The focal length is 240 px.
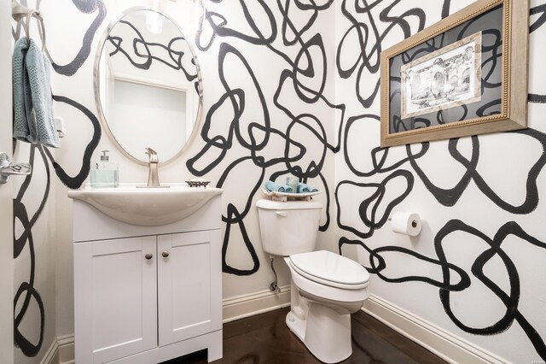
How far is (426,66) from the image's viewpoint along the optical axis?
133cm

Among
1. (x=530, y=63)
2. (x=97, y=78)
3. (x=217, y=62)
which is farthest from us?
(x=217, y=62)

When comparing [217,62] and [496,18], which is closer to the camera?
[496,18]

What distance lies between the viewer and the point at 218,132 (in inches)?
62.1

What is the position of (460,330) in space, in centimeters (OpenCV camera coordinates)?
(92, 73, 120)

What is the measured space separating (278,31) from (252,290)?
72.6 inches

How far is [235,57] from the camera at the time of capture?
1.62m

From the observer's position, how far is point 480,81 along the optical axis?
44.1 inches

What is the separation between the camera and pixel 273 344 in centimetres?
138

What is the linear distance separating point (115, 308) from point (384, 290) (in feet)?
4.96

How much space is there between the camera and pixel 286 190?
1.57 m

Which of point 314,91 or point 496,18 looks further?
point 314,91

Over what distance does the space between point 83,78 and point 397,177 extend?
1.85 metres

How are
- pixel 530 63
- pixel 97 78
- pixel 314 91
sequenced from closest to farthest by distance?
pixel 530 63 < pixel 97 78 < pixel 314 91

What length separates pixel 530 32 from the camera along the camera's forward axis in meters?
0.98

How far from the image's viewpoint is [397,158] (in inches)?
59.1

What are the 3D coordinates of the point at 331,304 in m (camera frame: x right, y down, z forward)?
(0.28, 0.59, 1.18)

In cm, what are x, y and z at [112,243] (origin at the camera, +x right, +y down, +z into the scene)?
(-70, 27, 105)

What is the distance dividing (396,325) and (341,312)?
539 mm

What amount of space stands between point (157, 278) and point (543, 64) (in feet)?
6.05

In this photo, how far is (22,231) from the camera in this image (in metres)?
0.95

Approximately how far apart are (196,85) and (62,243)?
1.12 m

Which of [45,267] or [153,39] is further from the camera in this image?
[153,39]
